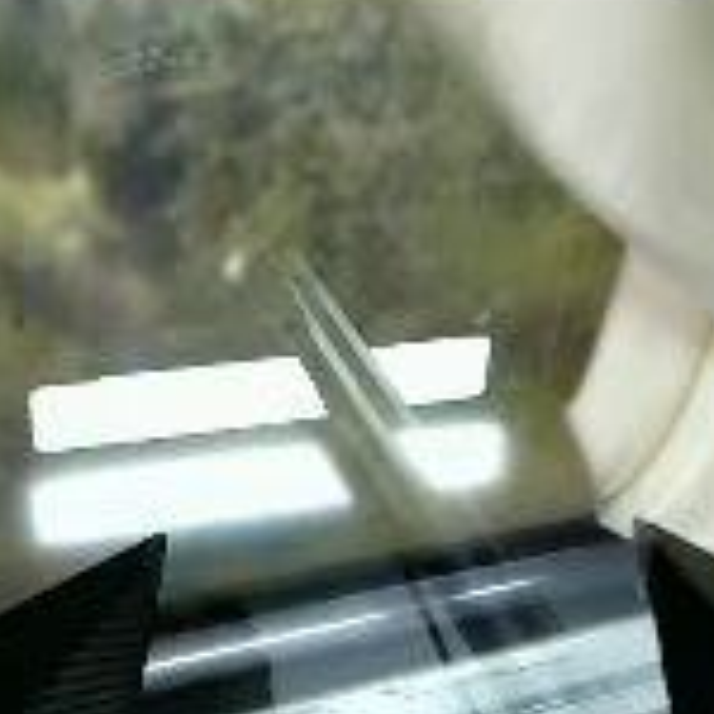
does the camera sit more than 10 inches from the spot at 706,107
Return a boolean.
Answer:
false
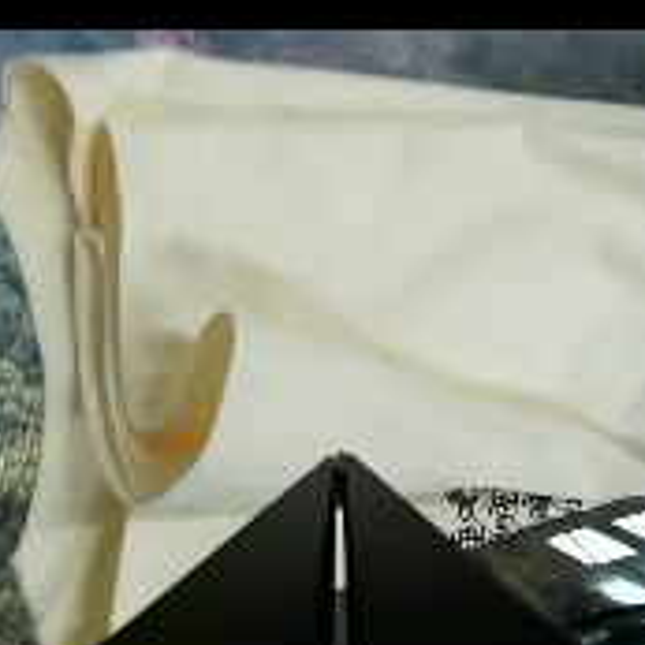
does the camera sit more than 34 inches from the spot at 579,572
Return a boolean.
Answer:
false
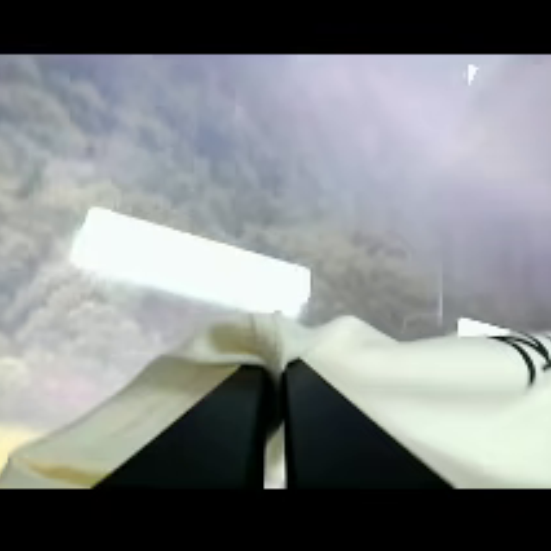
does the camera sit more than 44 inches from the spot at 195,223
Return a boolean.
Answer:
false
